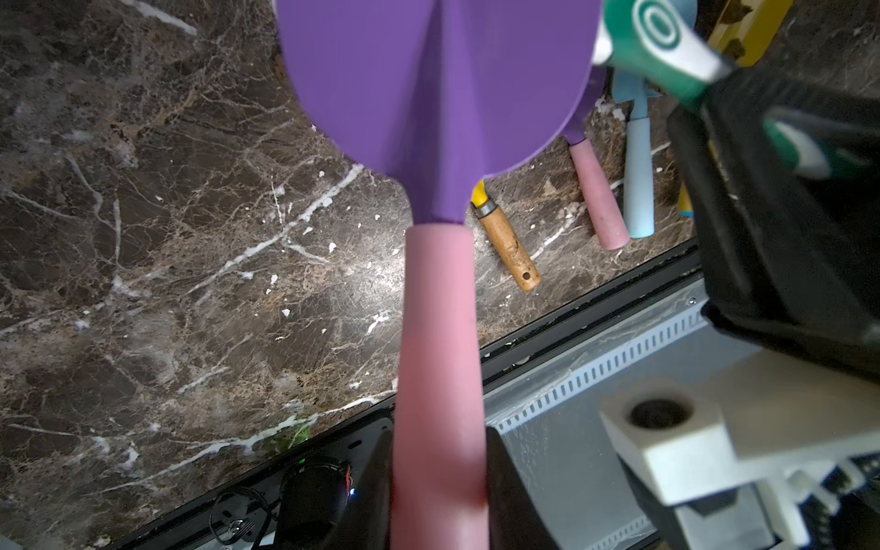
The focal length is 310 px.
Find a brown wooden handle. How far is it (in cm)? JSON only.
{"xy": [502, 235], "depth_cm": 27.1}
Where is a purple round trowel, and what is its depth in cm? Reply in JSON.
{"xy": [441, 88], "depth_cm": 7.3}
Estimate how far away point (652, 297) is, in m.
0.37
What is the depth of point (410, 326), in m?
0.07
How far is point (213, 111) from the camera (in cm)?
21.3
